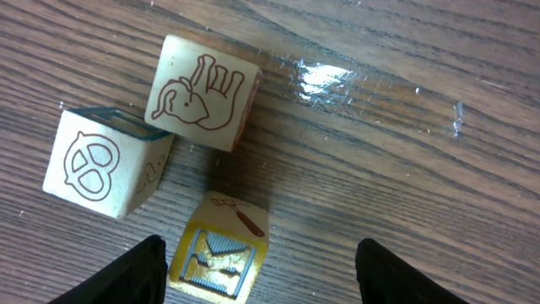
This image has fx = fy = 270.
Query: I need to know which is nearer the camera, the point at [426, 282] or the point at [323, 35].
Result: point at [426, 282]
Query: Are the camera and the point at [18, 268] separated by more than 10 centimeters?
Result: yes
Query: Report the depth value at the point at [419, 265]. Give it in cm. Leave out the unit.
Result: 13.1
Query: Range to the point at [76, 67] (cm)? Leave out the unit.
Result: 11.5
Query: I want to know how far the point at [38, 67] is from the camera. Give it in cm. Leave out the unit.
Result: 11.5
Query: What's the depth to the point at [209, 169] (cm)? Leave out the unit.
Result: 12.3
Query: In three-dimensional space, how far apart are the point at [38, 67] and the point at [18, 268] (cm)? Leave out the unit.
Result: 9.7
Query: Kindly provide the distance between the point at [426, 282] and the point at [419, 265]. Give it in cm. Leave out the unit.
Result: 8.1
